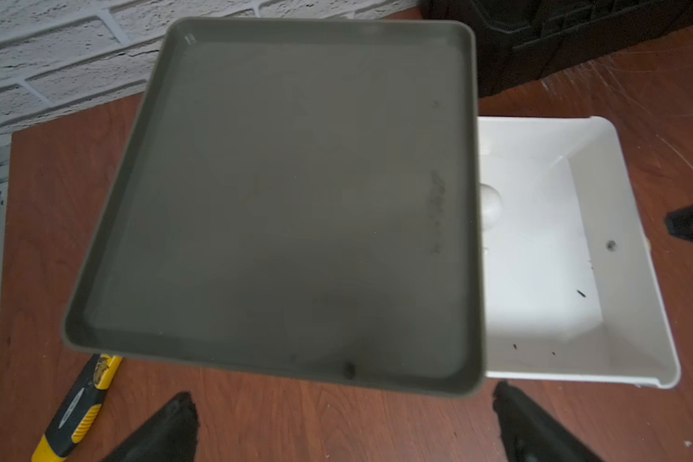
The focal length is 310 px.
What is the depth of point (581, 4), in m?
0.321
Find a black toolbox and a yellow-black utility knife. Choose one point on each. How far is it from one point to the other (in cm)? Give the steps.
Black toolbox: pixel (555, 2), depth: about 30.7 cm
Yellow-black utility knife: pixel (78, 411), depth: about 32.3 cm
Offset in the image plane: about 62.4 cm
Depth offset = 32.3 - 30.7 = 1.6 cm
Distance = sqrt(offset in the image plane^2 + depth offset^2) = sqrt(62.4^2 + 1.6^2) = 62.4 cm
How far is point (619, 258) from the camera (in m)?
0.294
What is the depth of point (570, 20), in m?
0.329
